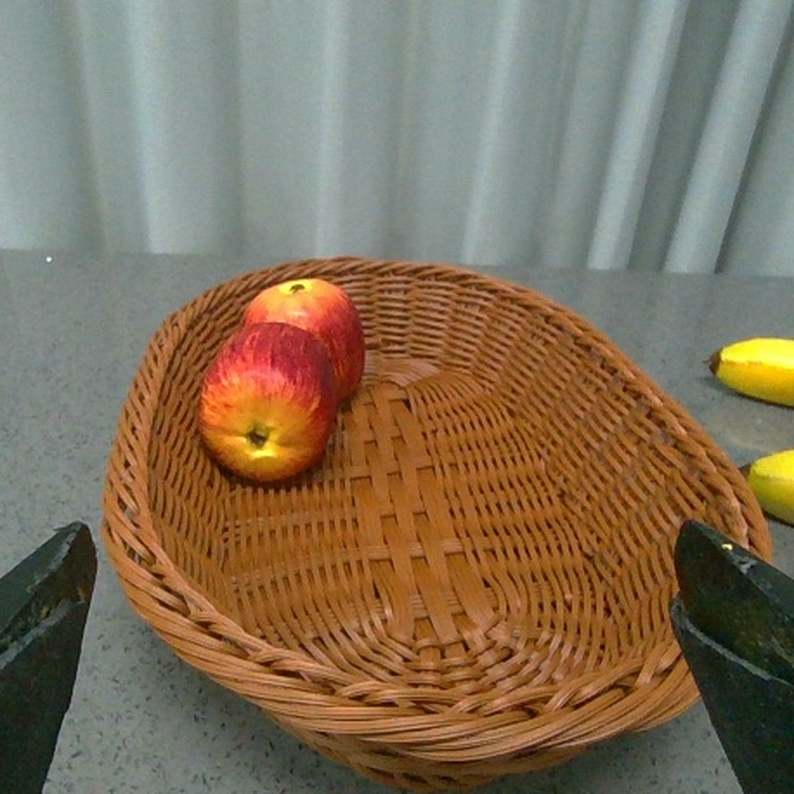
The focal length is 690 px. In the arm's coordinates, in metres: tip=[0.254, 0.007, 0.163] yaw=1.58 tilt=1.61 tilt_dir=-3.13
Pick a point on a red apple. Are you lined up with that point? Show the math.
Red apple: at (267, 394)
Going straight down, the gripper lands: below the picture
Error right in the picture ≈ -0.026 m
Error up in the picture ≈ 0.186 m
Picture right, in the arm's axes = (cos(yaw), sin(yaw)) = (cos(1.58), sin(1.58)) = (-0.009, 1.000)
Picture up, in the arm's axes = (-sin(yaw), cos(yaw)) = (-1.000, -0.009)
Move = error right * picture right + error up * picture up = -0.026 * (-0.009, 1.000) + 0.186 * (-1.000, -0.009) = (-0.186, -0.028) m
Goal = tip + move = (0.254, 0.007) + (-0.186, -0.028) = (0.068, -0.021) m
Distance to move = sqrt((-0.186)^2 + (-0.028)^2) = 0.188 m
Lined up (within 0.02 m)? 0.188 >= 0.02, so no
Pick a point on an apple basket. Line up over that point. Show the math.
Apple basket: at (437, 604)
Going straight down, the gripper lands: below the picture
Error right in the picture ≈ 0.043 m
Error up in the picture ≈ 0.119 m
Picture right, in the arm's axes = (cos(yaw), sin(yaw)) = (cos(1.58), sin(1.58)) = (-0.009, 1.000)
Picture up, in the arm's axes = (-sin(yaw), cos(yaw)) = (-1.000, -0.009)
Move = error right * picture right + error up * picture up = 0.043 * (-0.009, 1.000) + 0.119 * (-1.000, -0.009) = (-0.119, 0.042) m
Goal = tip + move = (0.254, 0.007) + (-0.119, 0.042) = (0.135, 0.049) m
Distance to move = sqrt((-0.119)^2 + 0.042^2) = 0.126 m
Lined up before moving (within 0.02 m)? 0.126 >= 0.02, so no
